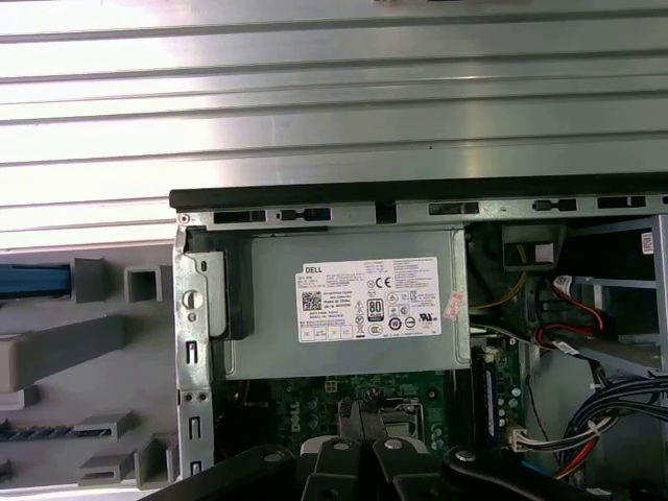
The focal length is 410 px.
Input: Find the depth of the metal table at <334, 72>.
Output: From where the picture was taken, the metal table at <334, 72> is about 0.386 metres away.
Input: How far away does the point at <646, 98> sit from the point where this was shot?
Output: In this image, the depth of the point at <646, 98> is roughly 0.391 metres.
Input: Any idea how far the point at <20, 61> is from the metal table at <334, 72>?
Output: Between the point at <20, 61> and the metal table at <334, 72>, the distance is 0.292 metres.
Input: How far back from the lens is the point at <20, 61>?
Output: The depth at the point at <20, 61> is 0.380 metres.
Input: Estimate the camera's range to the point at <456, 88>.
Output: From where the picture was taken, the point at <456, 88> is about 0.389 metres away.
